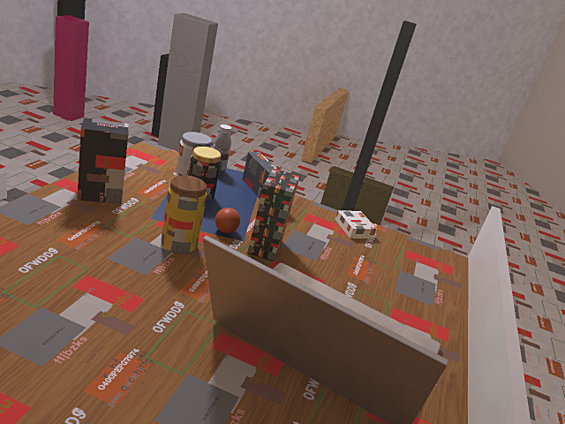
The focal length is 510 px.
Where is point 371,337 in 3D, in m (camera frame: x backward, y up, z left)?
(-0.652, -0.161, -0.113)

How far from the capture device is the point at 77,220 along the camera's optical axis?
41.81 inches

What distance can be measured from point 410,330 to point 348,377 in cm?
26.6

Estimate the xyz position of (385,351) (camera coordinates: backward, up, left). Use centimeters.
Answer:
(-65.4, -17.8, -13.2)

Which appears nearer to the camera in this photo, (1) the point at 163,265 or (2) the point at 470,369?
(2) the point at 470,369

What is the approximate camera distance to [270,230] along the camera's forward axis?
1.07 meters

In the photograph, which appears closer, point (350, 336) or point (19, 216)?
point (350, 336)

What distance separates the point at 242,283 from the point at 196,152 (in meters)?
0.55

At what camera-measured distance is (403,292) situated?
110.9cm

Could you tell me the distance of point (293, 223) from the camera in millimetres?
1271

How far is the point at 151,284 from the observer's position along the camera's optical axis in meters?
0.94

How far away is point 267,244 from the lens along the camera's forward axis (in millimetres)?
1082

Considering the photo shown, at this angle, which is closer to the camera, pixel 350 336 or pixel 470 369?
pixel 350 336

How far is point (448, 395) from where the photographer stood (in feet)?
2.84

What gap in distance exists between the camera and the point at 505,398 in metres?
0.69

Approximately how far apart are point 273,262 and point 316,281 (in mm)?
106

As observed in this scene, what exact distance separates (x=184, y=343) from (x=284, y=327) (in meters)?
0.18
